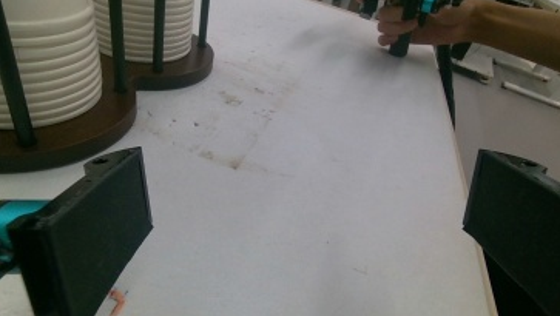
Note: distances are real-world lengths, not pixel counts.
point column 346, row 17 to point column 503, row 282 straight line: 43.1 cm.
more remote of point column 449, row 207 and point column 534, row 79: Point column 534, row 79.
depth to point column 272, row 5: 49.6 cm.
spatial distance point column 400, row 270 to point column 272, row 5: 44.1 cm.
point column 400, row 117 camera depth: 29.9 cm.
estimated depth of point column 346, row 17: 54.9 cm.
